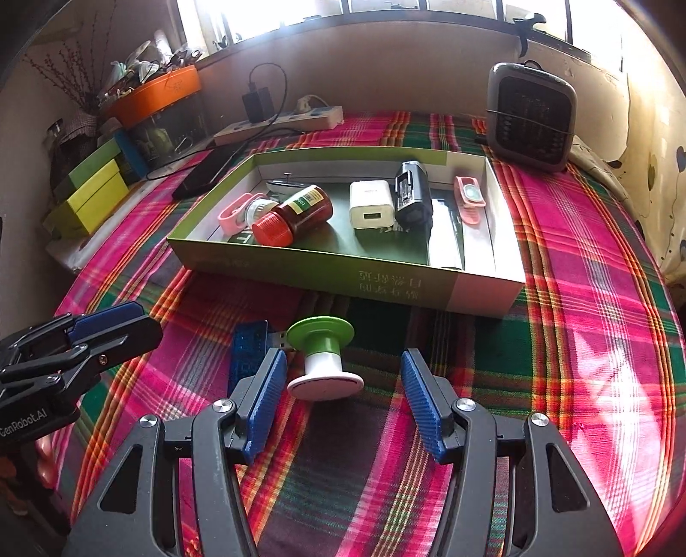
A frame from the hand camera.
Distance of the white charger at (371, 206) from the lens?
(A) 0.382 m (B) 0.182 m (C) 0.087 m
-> (B)
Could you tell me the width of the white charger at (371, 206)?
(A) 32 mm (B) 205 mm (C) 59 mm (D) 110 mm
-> (A)
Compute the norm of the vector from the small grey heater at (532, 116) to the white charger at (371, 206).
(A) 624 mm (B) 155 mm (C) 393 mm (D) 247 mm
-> (D)
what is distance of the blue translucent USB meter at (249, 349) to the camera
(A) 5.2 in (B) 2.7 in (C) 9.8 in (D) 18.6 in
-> (A)
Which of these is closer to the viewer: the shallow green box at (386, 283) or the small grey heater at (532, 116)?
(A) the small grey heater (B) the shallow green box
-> (B)
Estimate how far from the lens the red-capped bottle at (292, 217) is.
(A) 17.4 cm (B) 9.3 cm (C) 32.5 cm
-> (A)
